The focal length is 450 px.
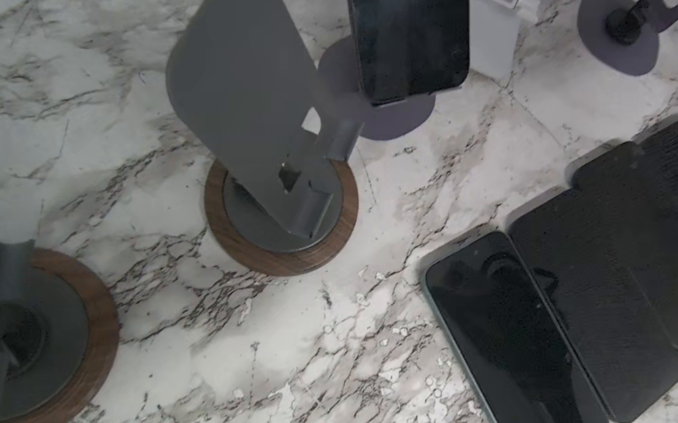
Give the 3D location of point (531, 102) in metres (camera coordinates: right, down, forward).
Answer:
(0.155, -0.080, 0.350)

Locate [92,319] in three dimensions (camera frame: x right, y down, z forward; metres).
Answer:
(-0.127, 0.055, 0.253)

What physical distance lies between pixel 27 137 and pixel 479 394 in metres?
0.303

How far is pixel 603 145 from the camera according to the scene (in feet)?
1.133

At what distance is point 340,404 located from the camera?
0.259 m

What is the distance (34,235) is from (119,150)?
63mm

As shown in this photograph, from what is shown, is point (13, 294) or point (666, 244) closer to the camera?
point (13, 294)

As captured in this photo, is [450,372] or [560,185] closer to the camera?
[450,372]

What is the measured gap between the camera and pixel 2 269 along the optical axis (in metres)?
0.210

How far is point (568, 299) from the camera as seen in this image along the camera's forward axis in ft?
0.949

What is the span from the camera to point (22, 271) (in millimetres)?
207

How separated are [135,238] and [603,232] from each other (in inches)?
12.25

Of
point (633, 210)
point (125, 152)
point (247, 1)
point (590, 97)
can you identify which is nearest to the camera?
point (247, 1)

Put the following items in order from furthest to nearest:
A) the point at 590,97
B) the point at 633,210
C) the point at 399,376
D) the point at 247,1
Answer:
the point at 590,97
the point at 633,210
the point at 399,376
the point at 247,1

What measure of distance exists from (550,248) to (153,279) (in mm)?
254

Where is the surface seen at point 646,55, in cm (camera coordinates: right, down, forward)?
(27.6, -13.0, 38.2)

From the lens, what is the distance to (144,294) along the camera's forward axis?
268 millimetres

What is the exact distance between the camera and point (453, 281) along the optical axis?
0.283 meters

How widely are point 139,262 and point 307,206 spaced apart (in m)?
0.110

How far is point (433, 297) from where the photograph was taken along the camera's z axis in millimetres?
277

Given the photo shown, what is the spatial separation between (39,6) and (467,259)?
311 mm

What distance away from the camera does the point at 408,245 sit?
298 millimetres

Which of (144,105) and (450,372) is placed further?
(144,105)
